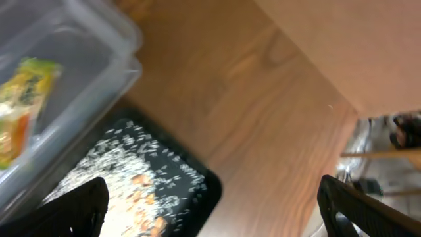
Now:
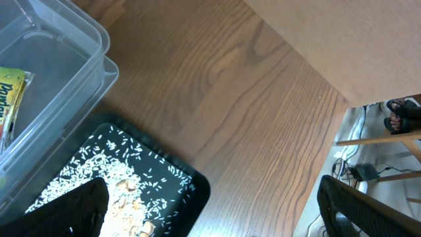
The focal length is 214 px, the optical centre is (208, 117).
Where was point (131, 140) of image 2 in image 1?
[149, 136]
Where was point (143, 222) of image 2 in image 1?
[155, 217]
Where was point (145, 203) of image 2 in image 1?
[158, 199]
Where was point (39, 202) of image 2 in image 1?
[56, 191]
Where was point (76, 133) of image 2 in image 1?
[97, 126]
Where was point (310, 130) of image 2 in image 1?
[320, 139]
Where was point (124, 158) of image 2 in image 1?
[141, 153]
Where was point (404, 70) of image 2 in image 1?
[418, 84]
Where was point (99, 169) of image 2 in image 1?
[116, 162]
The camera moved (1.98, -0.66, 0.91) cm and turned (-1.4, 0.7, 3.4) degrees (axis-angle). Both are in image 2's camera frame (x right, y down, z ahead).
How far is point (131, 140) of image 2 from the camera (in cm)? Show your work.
Same point in image 1: (149, 136)
Lens distortion: small
With the camera's turn undone = (149, 136) rotated by (1.4, -0.7, -3.4) degrees = (147, 134)
Shift in x = 147 - 131 = 16 px
Pixels from centre = 147 - 208 = -61 px
Depth = (focal length * move right - pixels from centre * move ahead) / shift = (214 * 1.98 - (-61) * 0.91) / 16 = (423.72 - (-55.51)) / 16 = 479.23 / 16 = 30.0 cm
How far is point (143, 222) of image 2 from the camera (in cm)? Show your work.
Same point in image 1: (155, 217)
Lens distortion: small
With the camera's turn undone = (155, 217) rotated by (1.4, -0.7, -3.4) degrees = (159, 214)
Shift in x = 159 - 143 = 16 px
Pixels from centre = 159 - 208 = -49 px
Depth = (focal length * move right - pixels from centre * move ahead) / shift = (214 * 1.98 - (-49) * 0.91) / 16 = (423.72 - (-44.59)) / 16 = 468.31 / 16 = 29.3 cm
